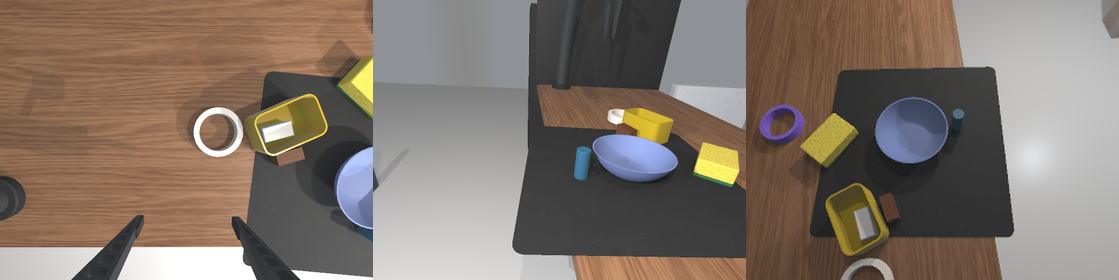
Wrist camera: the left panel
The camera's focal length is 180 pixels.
Operator: depth from camera for the bowl at (356, 188)
Options: 10.6 cm | 25.5 cm | 39.6 cm | 16.4 cm
Robot: 39.6 cm
Operator: Estimate depth: pixel (260, 202).
Options: 40.1 cm | 25.1 cm
Robot: 40.1 cm
Operator: How far does pixel (344, 111) lie from the point of view of this shot?
Options: 38.9 cm | 13.4 cm | 22.8 cm | 66.2 cm
Robot: 38.9 cm
Operator: The bin at (301, 119) is how far from the camera?
Options: 23.7 cm | 63.1 cm | 38.7 cm | 14.5 cm
Robot: 38.7 cm
Operator: Report the depth value at the block at (276, 131).
Options: 24.3 cm | 35.7 cm
Robot: 35.7 cm
